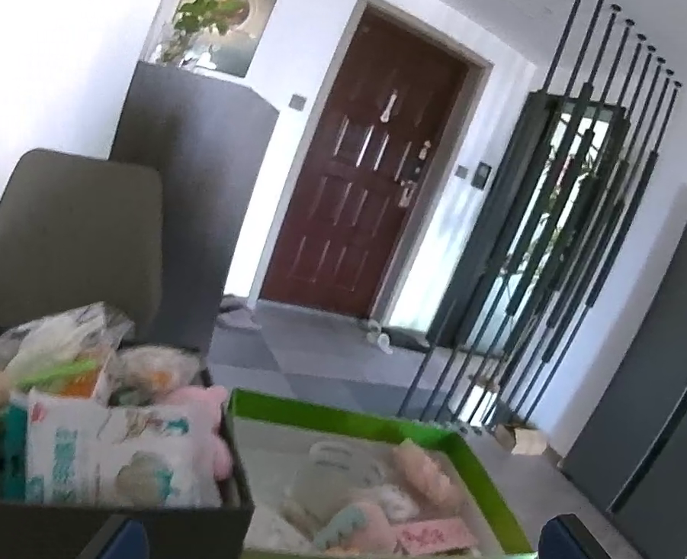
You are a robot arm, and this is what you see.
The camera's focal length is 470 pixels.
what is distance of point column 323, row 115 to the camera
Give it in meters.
It's about 2.751m away.
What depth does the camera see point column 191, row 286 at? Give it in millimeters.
It's about 1213mm away.
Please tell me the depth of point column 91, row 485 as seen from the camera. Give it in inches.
The camera is 8.3in from point column 91, row 485.
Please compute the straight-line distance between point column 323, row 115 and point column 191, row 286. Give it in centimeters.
The distance is about 186.9cm.
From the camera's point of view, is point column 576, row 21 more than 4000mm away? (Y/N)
N
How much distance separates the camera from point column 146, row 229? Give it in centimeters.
Depth: 100.2cm.
